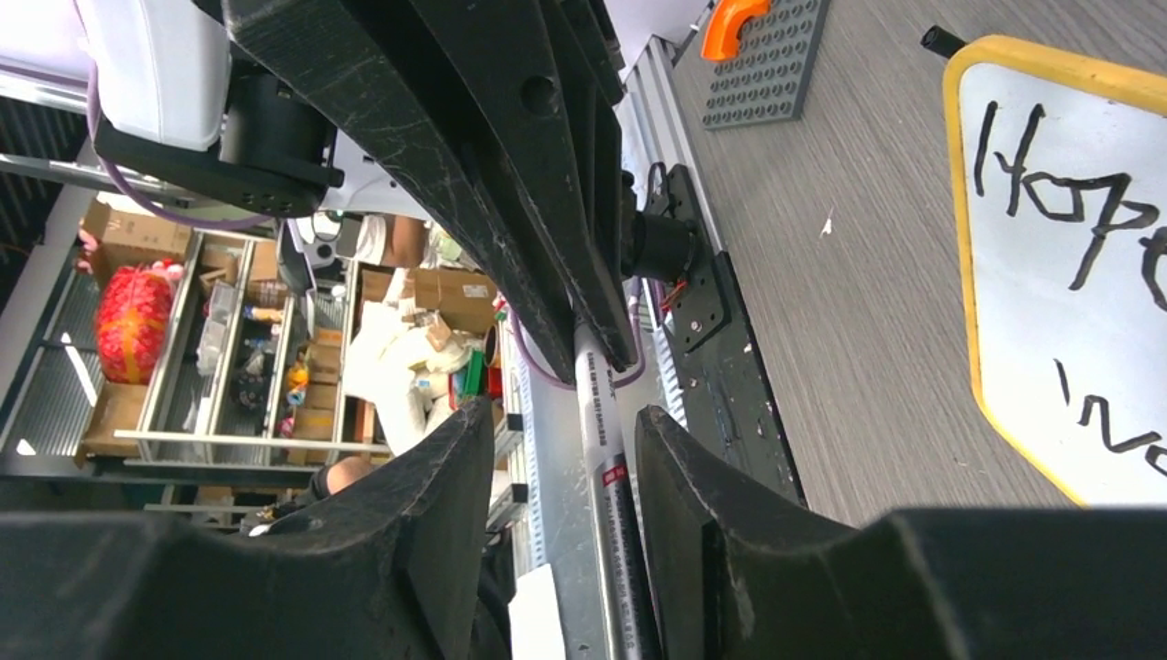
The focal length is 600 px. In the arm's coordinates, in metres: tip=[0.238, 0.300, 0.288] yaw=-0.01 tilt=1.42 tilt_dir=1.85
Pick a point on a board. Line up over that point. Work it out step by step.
Board: at (1056, 113)
Spot straight below the gripper: (585, 412)
Gap right in the picture ≈ 0.082 m
Gap up in the picture ≈ 0.071 m
Picture right, in the arm's axes = (cos(yaw), sin(yaw)) = (cos(-0.01), sin(-0.01)) = (1.000, -0.010)
Picture up, in the arm's axes = (-sin(yaw), cos(yaw)) = (0.010, 1.000)
Move = gap right · picture right + gap up · picture up = 0.082 · (1.000, -0.010) + 0.071 · (0.010, 1.000) = (0.083, 0.070) m
Goal = tip + move = (0.238, 0.300) + (0.083, 0.070) = (0.321, 0.370) m
Distance to move = √(0.083² + 0.070²) = 0.109 m
Lined up to begin with (within 0.02 m)? 0.109 ≥ 0.02, so no
